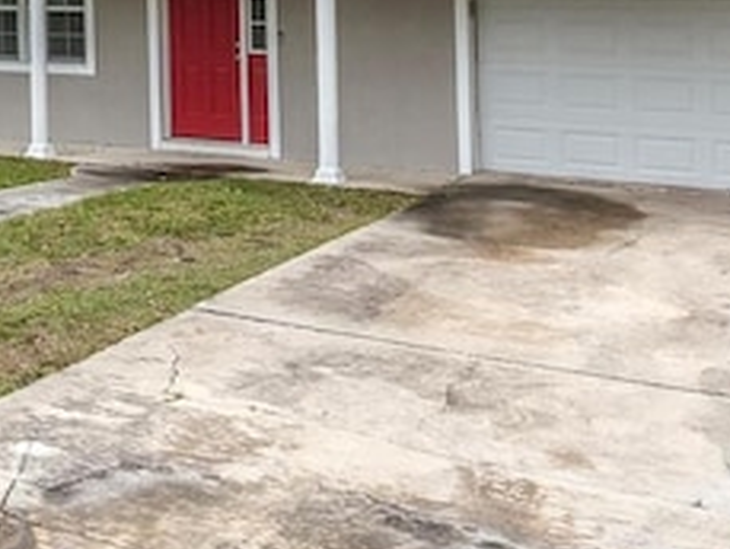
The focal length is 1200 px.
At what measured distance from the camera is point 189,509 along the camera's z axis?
3985 millimetres

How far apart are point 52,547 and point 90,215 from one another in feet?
20.0

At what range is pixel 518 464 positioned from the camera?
4615 mm

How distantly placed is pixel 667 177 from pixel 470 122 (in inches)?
71.4

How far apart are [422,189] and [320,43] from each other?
1.65 metres

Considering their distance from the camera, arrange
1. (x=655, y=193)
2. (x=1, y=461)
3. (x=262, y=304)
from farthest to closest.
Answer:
(x=655, y=193)
(x=262, y=304)
(x=1, y=461)

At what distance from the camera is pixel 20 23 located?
13.4m

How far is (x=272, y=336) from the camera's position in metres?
6.12

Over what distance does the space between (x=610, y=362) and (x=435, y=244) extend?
8.72 ft

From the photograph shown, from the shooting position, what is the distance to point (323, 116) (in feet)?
37.1

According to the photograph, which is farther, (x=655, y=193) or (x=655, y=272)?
(x=655, y=193)

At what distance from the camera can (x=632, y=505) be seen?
14.1 feet

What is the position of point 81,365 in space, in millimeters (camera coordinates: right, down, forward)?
(-1327, 428, 5524)

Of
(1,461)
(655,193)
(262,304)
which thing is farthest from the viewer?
(655,193)

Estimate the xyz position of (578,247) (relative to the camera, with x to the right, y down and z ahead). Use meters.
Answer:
(1.43, -0.20, 8.60)

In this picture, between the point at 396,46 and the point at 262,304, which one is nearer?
the point at 262,304

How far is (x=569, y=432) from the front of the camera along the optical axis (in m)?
4.99

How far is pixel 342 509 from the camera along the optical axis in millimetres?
4082

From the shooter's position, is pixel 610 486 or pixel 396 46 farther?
pixel 396 46

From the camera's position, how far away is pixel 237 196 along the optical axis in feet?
34.4

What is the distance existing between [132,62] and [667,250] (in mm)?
6694

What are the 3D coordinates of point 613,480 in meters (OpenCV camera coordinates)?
(0.86, 0.72, 4.51)

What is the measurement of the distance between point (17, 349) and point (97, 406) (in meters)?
1.08
